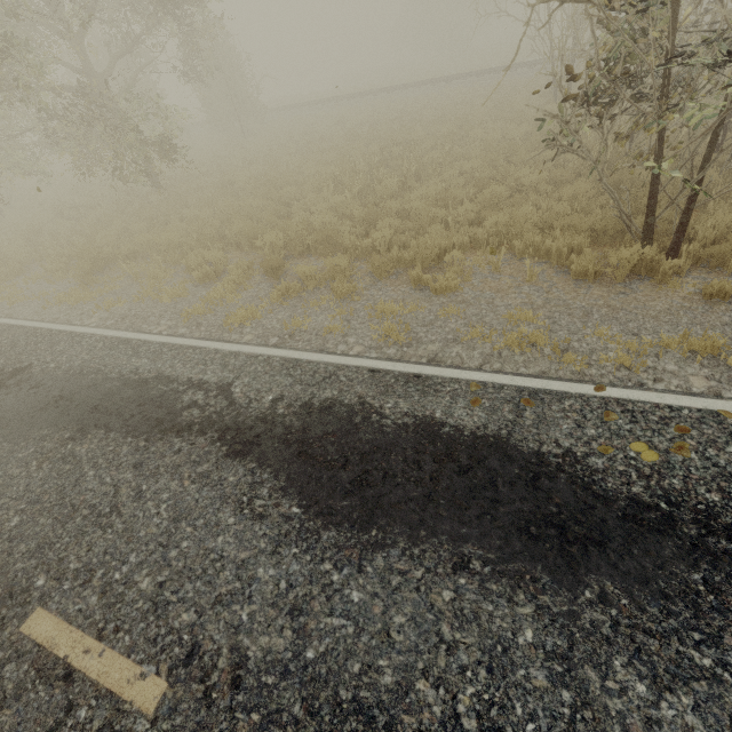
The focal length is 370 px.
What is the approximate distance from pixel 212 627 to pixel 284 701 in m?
0.77

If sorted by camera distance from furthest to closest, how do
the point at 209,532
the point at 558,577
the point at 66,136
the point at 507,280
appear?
the point at 66,136, the point at 507,280, the point at 209,532, the point at 558,577

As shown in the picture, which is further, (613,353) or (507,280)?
(507,280)

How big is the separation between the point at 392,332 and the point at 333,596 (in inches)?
143

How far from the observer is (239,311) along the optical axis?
6434mm

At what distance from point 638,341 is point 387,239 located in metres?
4.84

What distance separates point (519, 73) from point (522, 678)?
2919 centimetres

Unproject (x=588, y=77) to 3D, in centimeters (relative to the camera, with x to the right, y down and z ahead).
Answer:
(291, -378, 479)

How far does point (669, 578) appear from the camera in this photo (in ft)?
8.28

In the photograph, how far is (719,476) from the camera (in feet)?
9.87

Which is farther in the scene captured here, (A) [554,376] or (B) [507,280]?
(B) [507,280]

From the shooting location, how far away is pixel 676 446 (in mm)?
3250

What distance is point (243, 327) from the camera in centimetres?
643

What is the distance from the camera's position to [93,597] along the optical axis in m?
3.06

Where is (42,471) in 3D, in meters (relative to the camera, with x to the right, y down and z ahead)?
(-3.76, 1.23, 4.25)

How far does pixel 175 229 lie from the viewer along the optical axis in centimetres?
1095

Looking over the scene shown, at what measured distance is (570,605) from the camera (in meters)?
2.49

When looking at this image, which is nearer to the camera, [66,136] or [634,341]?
[634,341]

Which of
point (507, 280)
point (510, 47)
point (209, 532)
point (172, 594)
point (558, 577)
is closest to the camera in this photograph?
point (558, 577)

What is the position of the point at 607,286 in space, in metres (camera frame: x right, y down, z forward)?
(3.66, -1.20, 5.54)

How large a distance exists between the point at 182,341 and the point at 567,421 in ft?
18.8

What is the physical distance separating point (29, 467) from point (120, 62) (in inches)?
1070

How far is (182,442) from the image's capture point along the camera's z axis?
14.0 ft
